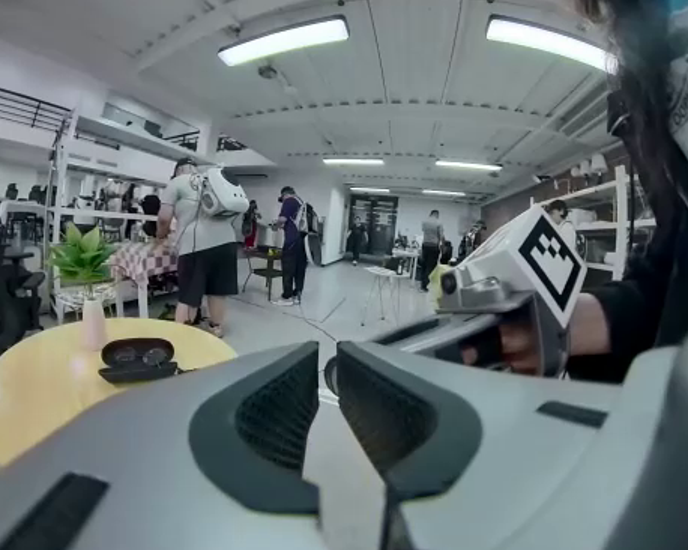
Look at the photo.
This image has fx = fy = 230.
depth from camera for the point at column 431, row 341
Answer:
0.4 feet or so.
Estimate how far from the lens the point at column 392, row 87 is.
Answer:
Roughly 7.1 feet from the viewpoint.
Which of these is closer to the viewer: the point at column 200, row 57 or the point at column 455, row 96?
Answer:
That would be the point at column 200, row 57.
Give the depth of the point at column 326, row 69 relative to the camera.
Answer:
It's roughly 6.2 feet from the lens.
Need the closer of the point at column 416, row 304 and the point at column 508, row 107 to the camera.
Answer:
Looks like the point at column 508, row 107.
distance from the point at column 416, row 304 to the point at column 431, row 341?
Answer:
Looks like 12.2 feet.
